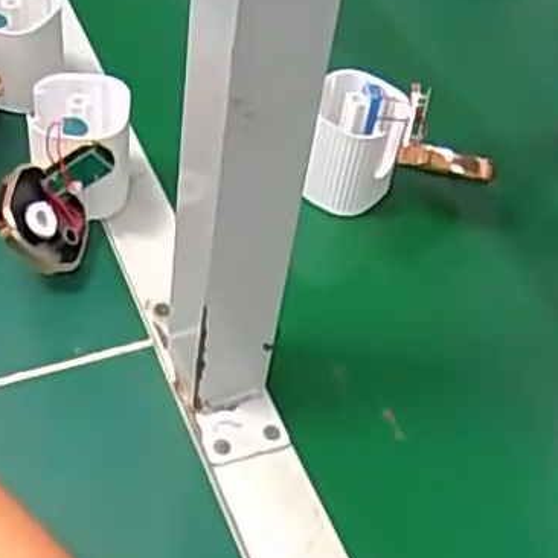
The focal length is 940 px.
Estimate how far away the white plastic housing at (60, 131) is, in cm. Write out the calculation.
Edge pixels: (91, 72), (91, 219)
Real size ≈ 8.2 cm
Size in pixels = 219 - 72 = 147 px
Distance = focal length · real size / size in pixels = 940 · 8.2 / 147 = 52.4 cm
